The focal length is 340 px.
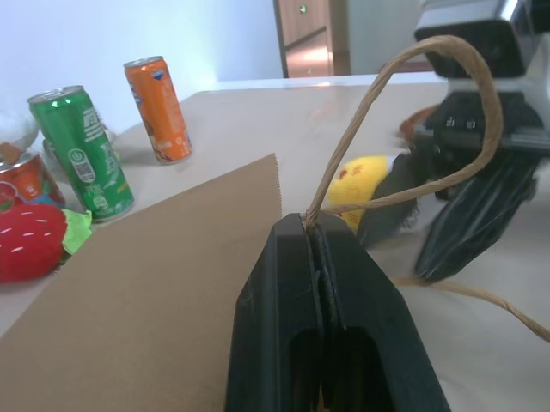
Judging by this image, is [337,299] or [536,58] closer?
[337,299]

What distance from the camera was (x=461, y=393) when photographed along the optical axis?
175 millimetres

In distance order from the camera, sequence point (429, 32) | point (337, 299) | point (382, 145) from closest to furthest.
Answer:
1. point (337, 299)
2. point (429, 32)
3. point (382, 145)

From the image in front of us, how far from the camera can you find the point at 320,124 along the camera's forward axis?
1.781ft

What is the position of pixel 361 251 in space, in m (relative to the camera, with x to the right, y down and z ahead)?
(0.018, 0.009, 0.072)

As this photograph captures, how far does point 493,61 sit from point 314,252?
0.474ft

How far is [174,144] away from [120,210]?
0.451 ft

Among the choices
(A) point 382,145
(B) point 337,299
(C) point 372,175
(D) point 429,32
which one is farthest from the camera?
(A) point 382,145

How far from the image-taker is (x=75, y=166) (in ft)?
1.176

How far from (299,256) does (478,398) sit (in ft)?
0.552

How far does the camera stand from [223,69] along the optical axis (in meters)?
0.921

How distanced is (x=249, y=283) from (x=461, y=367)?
0.578ft

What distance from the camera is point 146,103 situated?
1.510ft

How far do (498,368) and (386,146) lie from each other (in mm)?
305

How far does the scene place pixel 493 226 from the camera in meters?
0.132

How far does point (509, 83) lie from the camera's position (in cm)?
16.1

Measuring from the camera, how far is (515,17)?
138mm

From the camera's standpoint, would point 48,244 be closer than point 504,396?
No

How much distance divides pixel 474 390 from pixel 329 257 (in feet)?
0.543

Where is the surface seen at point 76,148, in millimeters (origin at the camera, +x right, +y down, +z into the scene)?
(-208, -62, 353)

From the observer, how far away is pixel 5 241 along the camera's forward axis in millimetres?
304

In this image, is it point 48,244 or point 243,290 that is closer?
point 243,290

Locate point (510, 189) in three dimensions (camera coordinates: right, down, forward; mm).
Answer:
(98, -7, 139)
